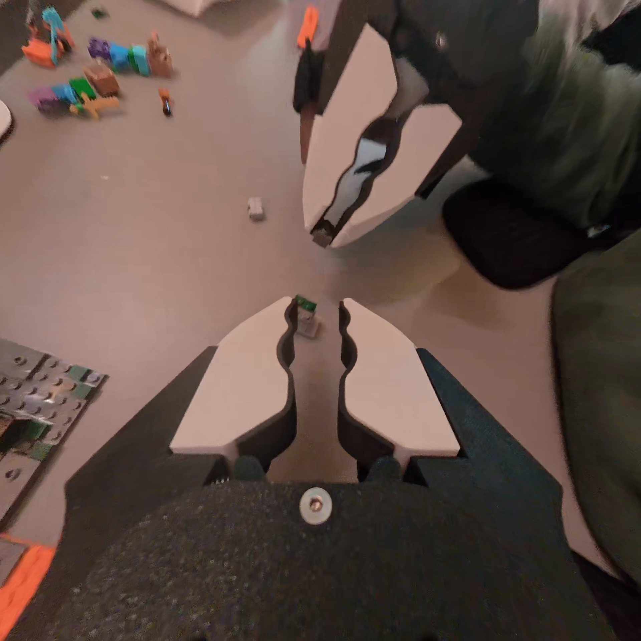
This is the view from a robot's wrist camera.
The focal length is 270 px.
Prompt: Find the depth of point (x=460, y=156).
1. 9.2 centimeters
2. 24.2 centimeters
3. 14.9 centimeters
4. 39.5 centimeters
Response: 3.

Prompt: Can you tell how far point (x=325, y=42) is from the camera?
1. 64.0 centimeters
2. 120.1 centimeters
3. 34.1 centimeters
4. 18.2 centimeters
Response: 3.

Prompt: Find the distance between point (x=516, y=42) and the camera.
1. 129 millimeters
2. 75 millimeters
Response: 1.

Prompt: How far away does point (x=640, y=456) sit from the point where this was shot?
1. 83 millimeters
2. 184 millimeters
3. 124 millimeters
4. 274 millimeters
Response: 2.

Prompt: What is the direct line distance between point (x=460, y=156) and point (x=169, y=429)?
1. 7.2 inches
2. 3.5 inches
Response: 1.

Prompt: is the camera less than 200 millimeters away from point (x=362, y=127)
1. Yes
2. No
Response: 1.

